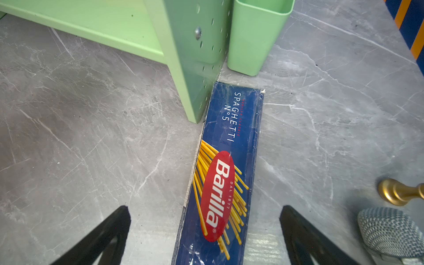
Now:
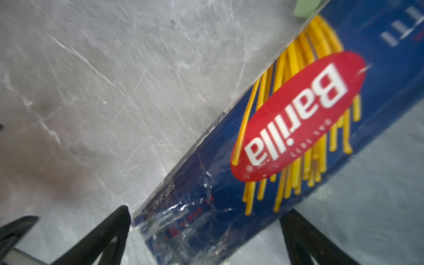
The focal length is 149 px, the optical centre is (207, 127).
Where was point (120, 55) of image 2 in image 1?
[81, 129]
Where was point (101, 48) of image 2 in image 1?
[66, 122]
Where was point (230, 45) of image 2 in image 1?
[159, 129]
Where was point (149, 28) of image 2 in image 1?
[108, 114]
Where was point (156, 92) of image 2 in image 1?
[106, 156]
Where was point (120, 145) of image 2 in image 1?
[64, 199]
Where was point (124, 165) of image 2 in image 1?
[64, 217]
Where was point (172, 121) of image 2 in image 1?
[115, 177]
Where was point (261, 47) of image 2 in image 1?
[176, 132]
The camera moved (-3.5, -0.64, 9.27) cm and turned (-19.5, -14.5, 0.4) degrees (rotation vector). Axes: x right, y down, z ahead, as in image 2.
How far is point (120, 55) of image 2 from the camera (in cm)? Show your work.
Same point in image 1: (81, 129)
Lens distortion: small, but non-square pixels can throw off triangulation
Estimated depth ≈ 16.6 cm
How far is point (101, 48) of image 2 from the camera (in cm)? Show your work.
Same point in image 1: (66, 122)
Lens distortion: small, but non-square pixels can throw off triangulation
Estimated depth ≈ 17.4 cm
